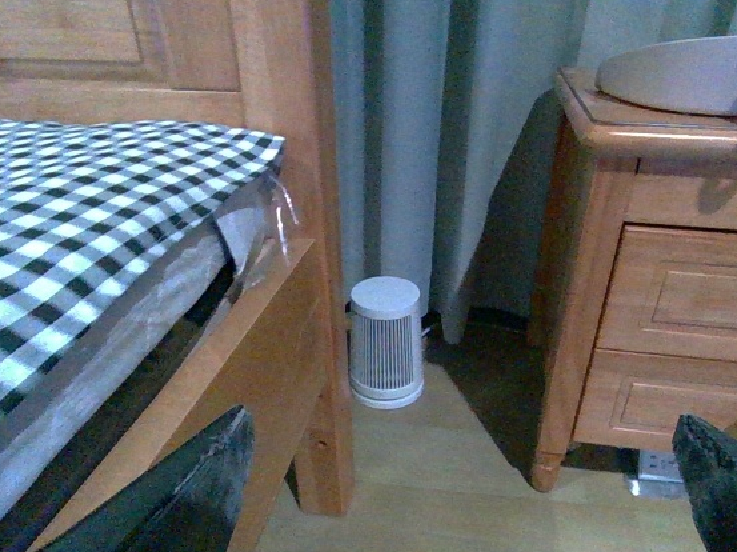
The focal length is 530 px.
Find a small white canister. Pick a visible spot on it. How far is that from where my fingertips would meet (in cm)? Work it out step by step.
Where the fingertips would meet: at (461, 429), depth: about 10.2 cm
Small white canister: at (385, 340), depth: about 83.2 cm
Forward = object depth - fingertip depth = 83.2 - 10.2 = 73.0 cm
Right of the fingertips: about -5.4 cm
Down from the fingertips: about 1.4 cm
Total distance = sqrt(forward^2 + right^2 + down^2) = sqrt(73.0^2 + (-5.4)^2 + 1.4^2) = 73.2 cm
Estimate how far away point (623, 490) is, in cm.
75.3
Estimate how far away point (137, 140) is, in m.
0.365
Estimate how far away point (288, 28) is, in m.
0.378
